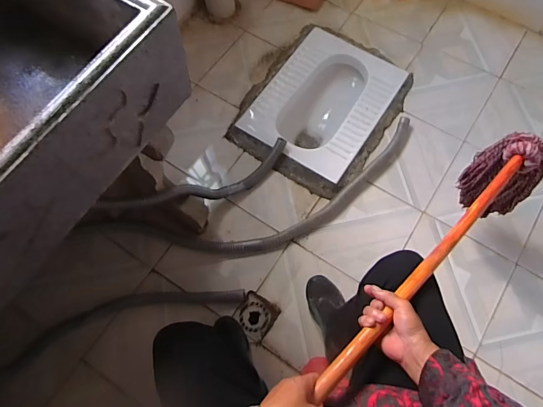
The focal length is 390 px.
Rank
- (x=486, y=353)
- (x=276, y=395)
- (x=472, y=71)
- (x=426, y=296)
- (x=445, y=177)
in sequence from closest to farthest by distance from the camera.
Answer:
(x=276, y=395), (x=426, y=296), (x=486, y=353), (x=445, y=177), (x=472, y=71)

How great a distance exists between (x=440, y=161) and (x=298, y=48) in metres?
0.66

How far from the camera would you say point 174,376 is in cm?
63.0

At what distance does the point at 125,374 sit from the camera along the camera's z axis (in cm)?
114.2

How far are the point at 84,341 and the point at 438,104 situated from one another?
53.62 inches

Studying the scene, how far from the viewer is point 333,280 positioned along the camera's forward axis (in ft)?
3.79

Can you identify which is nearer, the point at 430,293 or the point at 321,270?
the point at 430,293

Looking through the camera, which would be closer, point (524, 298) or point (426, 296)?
point (426, 296)

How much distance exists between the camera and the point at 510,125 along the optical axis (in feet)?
4.33

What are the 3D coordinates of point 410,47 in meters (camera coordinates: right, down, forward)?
(0.523, -0.587, 1.447)

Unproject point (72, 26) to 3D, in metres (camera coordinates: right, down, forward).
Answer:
(-0.378, -0.339, 0.764)

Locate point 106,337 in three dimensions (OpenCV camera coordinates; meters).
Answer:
(-0.476, 0.390, 1.162)

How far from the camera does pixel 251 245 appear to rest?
119.8cm

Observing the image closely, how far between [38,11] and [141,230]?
0.63 m

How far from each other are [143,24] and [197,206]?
625 millimetres

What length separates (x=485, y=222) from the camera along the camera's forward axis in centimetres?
119.0

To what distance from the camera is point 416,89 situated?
4.508ft

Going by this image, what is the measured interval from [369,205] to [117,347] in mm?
868

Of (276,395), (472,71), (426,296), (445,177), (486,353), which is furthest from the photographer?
(472,71)

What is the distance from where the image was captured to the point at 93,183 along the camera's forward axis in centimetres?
63.2

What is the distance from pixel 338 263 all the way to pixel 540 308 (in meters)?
0.59

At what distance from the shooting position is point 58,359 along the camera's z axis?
111.8cm

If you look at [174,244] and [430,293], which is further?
[174,244]
